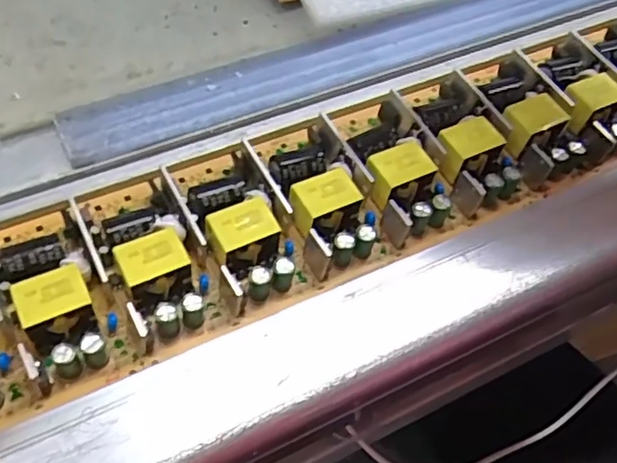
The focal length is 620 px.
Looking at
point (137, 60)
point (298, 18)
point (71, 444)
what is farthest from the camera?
point (298, 18)

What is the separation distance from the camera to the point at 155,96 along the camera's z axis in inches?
13.10

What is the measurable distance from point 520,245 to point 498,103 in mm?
90

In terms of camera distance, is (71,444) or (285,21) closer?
(71,444)

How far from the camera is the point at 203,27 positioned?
37.1 centimetres

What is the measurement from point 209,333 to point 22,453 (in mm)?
87

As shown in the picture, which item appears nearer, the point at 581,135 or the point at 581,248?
the point at 581,248

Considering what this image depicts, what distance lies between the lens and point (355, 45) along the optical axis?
1.221 ft

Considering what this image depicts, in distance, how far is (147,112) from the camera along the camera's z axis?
0.32 metres

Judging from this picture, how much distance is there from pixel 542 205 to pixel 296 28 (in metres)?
0.18

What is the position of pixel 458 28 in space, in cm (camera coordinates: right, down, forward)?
(9.3, -12.6, 39.4)

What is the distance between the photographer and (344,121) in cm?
35.2

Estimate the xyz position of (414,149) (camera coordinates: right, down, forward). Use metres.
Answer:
(0.053, -0.041, 0.318)

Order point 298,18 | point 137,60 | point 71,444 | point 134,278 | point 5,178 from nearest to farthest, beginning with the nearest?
point 71,444
point 134,278
point 5,178
point 137,60
point 298,18

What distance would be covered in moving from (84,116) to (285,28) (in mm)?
136

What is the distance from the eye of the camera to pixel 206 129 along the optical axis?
324 mm

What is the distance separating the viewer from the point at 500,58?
15.37 inches

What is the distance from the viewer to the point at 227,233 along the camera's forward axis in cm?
27.5

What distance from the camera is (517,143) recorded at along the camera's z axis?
1.119 feet

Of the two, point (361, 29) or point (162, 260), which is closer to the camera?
point (162, 260)

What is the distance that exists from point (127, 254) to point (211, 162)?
0.08 m

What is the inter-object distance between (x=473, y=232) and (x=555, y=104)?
98 millimetres

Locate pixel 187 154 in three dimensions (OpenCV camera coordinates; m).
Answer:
(-0.063, -0.040, 0.321)
